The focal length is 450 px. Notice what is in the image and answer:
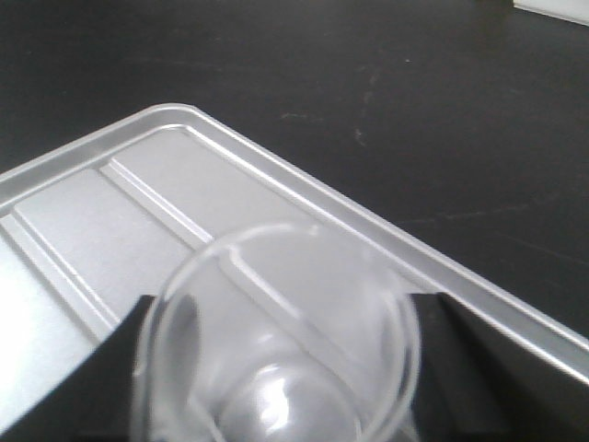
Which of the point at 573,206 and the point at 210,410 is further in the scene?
the point at 573,206

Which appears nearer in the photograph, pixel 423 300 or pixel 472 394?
pixel 472 394

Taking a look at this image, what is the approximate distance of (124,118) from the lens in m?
0.240

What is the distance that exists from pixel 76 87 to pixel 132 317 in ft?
0.677

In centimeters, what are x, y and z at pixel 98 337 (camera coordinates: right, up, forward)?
(-6.1, -4.1, 14.3)

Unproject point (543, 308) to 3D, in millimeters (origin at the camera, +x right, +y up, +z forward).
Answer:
(89, -37, 164)

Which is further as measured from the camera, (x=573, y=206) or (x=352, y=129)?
(x=352, y=129)

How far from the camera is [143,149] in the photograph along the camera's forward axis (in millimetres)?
215

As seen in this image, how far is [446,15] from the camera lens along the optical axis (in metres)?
0.371

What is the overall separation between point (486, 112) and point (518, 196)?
0.073 metres

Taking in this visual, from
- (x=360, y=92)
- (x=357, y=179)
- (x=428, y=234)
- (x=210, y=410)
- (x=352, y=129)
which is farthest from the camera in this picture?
(x=360, y=92)

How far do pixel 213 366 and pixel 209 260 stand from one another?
0.041 metres

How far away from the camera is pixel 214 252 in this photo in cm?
17.6

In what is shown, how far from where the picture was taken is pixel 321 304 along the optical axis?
165 mm

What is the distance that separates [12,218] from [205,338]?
90 mm

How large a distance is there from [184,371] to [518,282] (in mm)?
130

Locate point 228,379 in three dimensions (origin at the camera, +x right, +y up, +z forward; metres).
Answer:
(-0.020, -0.053, 0.140)

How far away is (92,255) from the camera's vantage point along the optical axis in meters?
0.167

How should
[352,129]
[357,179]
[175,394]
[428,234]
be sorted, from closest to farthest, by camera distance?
[175,394] → [428,234] → [357,179] → [352,129]

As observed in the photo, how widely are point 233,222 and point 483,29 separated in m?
0.279

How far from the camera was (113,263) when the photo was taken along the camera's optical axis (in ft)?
0.541

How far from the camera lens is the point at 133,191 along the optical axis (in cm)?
19.4

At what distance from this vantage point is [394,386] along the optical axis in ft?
0.297
